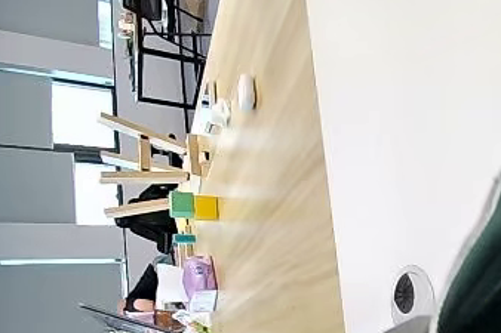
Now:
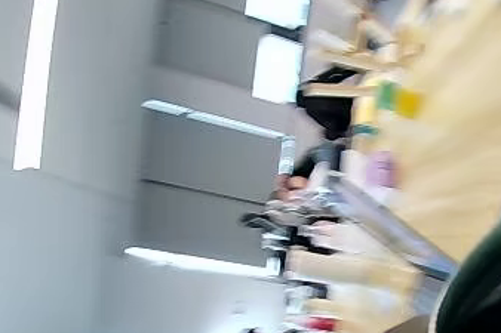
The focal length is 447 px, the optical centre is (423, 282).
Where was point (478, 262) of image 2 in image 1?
on the gripper
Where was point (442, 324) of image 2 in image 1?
on the gripper
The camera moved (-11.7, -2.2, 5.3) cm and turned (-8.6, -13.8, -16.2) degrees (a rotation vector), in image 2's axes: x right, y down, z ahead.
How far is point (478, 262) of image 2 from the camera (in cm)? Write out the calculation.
In image 1: it moves with the camera, so can't triangulate
Depth ≈ 8.3 cm
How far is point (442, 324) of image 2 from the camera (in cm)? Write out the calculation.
In image 1: it moves with the camera, so can't triangulate
Depth ≈ 8.4 cm
